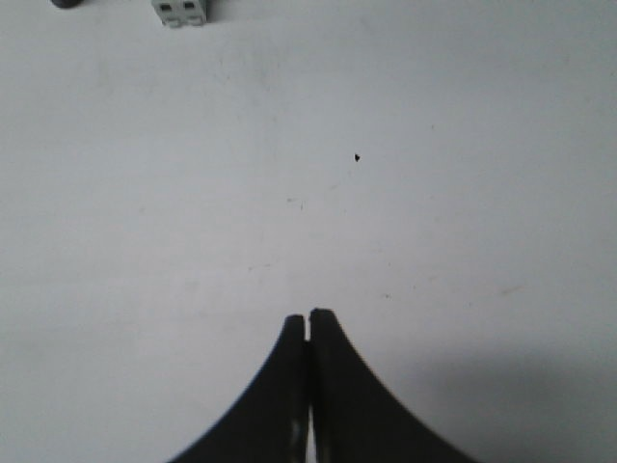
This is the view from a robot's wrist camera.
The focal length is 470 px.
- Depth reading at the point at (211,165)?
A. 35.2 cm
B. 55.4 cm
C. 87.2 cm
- A
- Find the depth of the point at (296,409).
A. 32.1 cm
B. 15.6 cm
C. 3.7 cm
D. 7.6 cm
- D
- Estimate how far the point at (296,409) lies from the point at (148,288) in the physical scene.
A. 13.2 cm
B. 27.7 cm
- B
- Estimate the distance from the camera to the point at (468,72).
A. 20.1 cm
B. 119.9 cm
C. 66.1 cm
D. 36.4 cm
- D
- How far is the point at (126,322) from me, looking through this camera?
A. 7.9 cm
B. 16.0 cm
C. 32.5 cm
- C
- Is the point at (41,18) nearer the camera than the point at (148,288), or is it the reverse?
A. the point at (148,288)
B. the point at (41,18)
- A
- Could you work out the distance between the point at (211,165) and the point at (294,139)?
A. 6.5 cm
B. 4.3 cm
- A
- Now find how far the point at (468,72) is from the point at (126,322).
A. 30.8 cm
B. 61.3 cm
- A
